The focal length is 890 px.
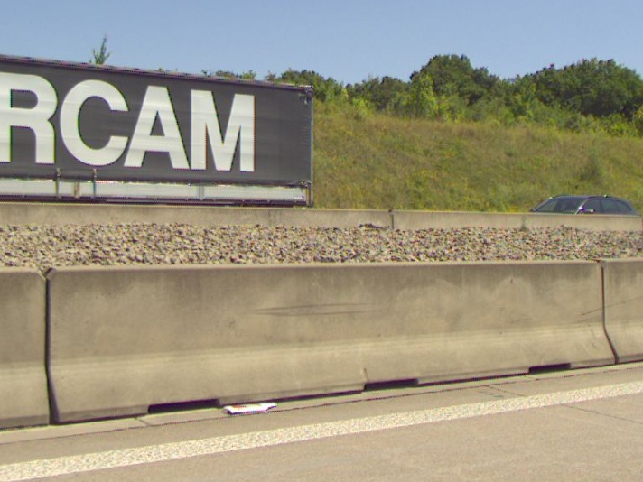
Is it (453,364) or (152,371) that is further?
(453,364)

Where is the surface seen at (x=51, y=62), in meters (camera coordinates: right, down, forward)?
(-6.08, -3.84, 19.27)

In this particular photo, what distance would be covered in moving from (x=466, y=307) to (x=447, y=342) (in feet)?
1.34

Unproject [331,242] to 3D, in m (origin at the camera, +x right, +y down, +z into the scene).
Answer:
(0.09, 0.01, 9.92)

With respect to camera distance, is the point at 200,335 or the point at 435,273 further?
the point at 435,273

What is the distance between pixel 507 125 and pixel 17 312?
51362mm

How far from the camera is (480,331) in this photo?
340 inches

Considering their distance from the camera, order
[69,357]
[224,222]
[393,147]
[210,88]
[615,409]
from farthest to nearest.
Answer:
[393,147], [210,88], [224,222], [615,409], [69,357]

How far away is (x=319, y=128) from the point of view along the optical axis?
79.5 feet

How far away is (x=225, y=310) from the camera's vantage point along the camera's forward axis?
6924 millimetres

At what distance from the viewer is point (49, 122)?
19.4 m

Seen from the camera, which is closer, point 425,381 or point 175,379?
point 175,379

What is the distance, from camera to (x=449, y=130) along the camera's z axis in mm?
50951

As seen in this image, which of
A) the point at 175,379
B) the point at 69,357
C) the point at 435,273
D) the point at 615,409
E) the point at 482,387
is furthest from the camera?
the point at 435,273

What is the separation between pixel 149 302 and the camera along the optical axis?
6.49 m

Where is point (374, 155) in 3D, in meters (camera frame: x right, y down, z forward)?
(2.47, -4.08, 44.42)

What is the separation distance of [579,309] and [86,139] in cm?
1339

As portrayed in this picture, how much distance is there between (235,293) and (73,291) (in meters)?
1.36

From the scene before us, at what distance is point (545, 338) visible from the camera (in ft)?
29.9

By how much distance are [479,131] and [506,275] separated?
4493 cm

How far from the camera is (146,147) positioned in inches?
827

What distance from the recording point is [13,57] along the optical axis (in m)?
18.7

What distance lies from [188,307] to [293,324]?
96 centimetres
